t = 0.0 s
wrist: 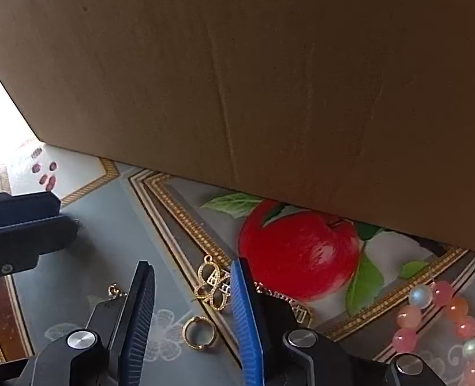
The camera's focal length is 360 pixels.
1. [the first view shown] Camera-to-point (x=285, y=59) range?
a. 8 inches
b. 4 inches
b.
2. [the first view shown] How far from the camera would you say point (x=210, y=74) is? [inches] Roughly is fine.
4 inches.
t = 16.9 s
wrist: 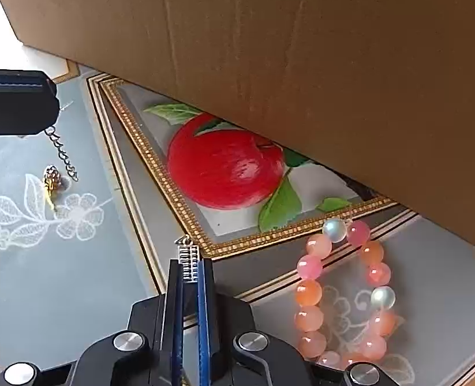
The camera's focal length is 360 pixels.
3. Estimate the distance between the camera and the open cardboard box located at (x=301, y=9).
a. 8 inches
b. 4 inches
b.
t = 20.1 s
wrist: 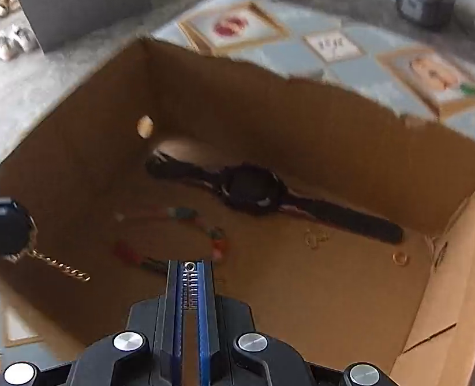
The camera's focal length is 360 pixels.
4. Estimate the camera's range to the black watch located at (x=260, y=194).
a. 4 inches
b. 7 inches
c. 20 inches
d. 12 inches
d.
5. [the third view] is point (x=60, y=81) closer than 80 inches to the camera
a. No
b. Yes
b.
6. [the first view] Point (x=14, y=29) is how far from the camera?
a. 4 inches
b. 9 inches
a.
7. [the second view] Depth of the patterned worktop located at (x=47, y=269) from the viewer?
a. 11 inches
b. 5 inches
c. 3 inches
b.
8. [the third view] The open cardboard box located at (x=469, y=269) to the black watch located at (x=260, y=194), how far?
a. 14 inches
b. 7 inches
b.
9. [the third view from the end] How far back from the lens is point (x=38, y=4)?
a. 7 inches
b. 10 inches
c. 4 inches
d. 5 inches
c.
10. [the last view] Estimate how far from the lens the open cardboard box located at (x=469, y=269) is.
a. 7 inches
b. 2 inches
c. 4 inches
a.
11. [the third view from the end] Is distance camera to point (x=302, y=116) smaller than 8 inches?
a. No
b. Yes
b.
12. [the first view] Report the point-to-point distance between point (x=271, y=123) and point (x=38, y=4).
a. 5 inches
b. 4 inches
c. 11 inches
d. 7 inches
b.
